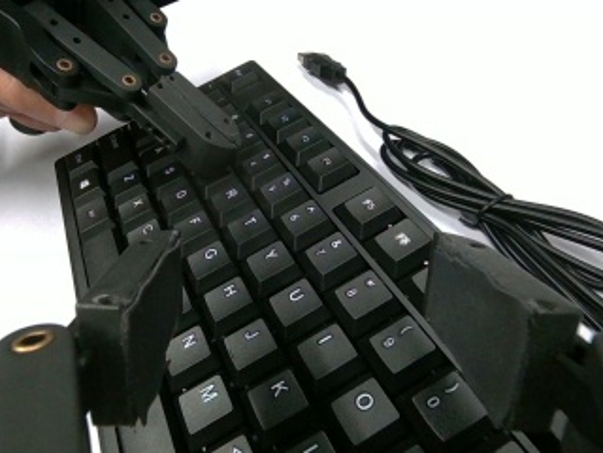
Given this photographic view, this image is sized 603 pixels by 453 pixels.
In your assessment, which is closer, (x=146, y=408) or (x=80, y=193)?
(x=146, y=408)

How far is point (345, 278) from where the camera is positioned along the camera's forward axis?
0.14 metres

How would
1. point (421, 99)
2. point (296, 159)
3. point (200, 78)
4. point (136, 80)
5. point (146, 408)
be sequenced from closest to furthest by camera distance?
point (146, 408) < point (136, 80) < point (296, 159) < point (421, 99) < point (200, 78)

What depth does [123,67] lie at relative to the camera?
155 mm

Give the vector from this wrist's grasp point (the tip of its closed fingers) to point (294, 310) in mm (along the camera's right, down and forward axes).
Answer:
(-1, 20, 18)

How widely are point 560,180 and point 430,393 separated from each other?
113mm

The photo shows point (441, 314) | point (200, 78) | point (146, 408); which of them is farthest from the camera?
point (200, 78)

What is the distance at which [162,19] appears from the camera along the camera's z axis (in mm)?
176

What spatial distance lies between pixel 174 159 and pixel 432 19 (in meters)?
0.19

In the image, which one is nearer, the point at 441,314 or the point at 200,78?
the point at 441,314

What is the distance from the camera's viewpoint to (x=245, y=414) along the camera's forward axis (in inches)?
4.68

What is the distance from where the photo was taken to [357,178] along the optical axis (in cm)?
16.5

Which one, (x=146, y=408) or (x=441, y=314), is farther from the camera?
(x=441, y=314)

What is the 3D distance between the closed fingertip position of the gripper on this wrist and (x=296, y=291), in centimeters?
2.6

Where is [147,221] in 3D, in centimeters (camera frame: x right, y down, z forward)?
(-6.5, -0.2, 16.9)

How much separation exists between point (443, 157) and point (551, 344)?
120 millimetres

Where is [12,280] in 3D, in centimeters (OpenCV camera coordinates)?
(-13.9, 2.6, 18.4)

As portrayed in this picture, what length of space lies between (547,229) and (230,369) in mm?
117

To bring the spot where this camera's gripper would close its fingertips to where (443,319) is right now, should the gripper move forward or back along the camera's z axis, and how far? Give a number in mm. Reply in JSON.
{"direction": "back", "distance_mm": 23}

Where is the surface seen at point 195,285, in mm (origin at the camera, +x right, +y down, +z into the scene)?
(-39, 22, 147)

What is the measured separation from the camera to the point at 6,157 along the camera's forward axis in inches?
9.83

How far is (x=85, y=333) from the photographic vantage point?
5.9 cm

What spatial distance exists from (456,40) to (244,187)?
0.17 meters

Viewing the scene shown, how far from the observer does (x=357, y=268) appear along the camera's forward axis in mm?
140

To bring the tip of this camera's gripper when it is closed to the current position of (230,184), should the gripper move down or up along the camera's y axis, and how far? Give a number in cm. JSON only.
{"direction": "up", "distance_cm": 2.5}

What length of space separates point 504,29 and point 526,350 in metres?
0.24

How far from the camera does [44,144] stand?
0.825 feet
